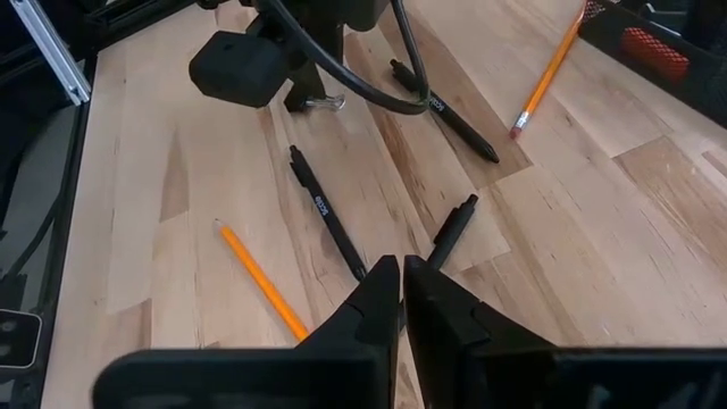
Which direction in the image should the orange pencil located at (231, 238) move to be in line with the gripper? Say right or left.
right

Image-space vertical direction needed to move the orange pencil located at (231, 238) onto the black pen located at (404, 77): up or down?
up

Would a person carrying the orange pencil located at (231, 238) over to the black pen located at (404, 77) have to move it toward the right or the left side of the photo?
right

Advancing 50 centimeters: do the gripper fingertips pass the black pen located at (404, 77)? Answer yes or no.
yes

